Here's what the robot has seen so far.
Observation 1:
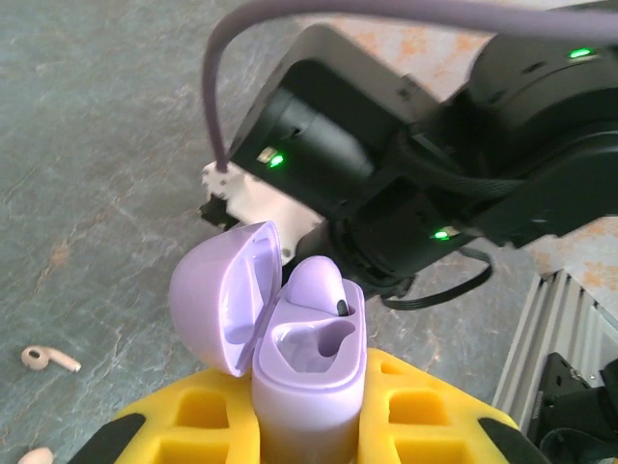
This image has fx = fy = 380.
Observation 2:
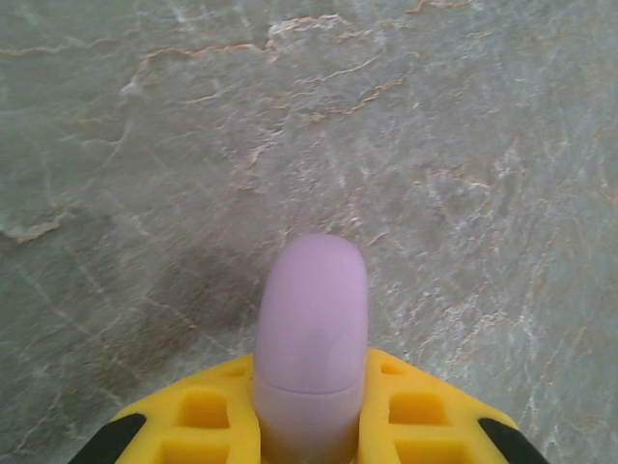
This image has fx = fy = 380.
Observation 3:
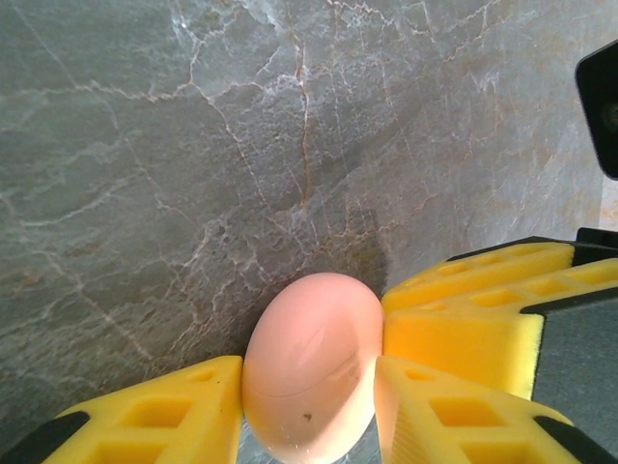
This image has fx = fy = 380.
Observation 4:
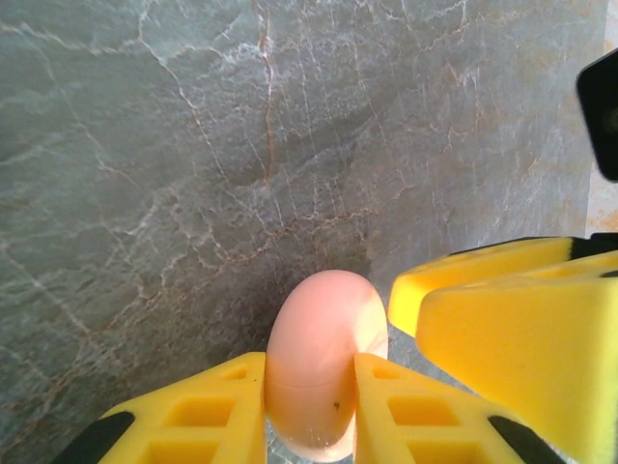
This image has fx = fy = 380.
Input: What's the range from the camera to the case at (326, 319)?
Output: 9.2 cm
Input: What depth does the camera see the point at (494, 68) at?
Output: 20.5 cm
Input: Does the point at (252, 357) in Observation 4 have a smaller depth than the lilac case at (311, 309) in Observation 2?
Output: no
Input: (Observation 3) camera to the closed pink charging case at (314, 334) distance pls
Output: 8.9 cm
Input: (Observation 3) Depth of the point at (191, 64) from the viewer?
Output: 8.0 cm
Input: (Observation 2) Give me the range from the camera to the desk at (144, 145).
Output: 10.1 cm
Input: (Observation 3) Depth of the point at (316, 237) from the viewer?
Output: 11.2 cm
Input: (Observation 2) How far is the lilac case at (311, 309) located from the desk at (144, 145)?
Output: 6.9 cm
